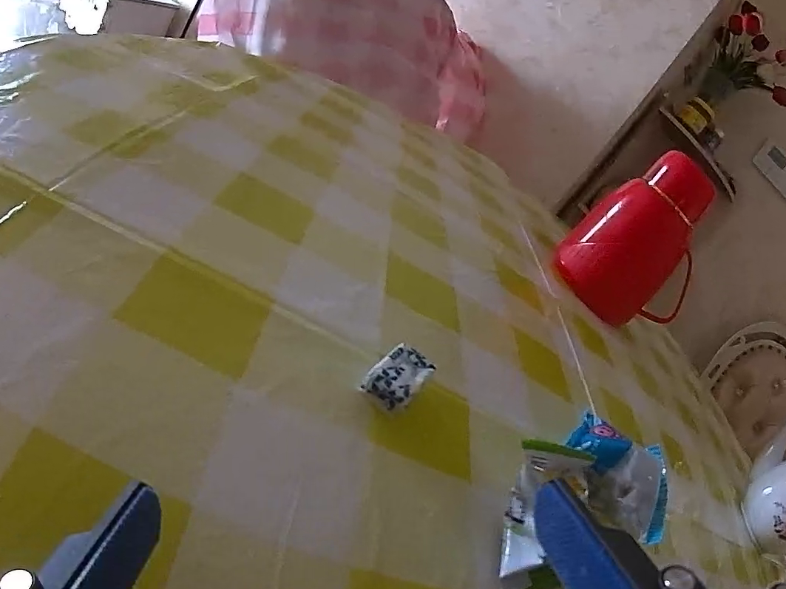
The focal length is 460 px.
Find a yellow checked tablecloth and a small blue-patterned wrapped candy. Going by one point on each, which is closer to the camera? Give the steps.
Yellow checked tablecloth: at (174, 330), depth ≈ 17.1 cm
Small blue-patterned wrapped candy: at (395, 380), depth ≈ 19.9 cm
Depths: 17.1 < 19.9
Closer to the camera: yellow checked tablecloth
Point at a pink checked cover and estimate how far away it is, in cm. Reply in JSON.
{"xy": [344, 35], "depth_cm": 83.1}
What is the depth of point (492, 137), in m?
1.12
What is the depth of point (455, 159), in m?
0.65
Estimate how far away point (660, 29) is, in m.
0.69
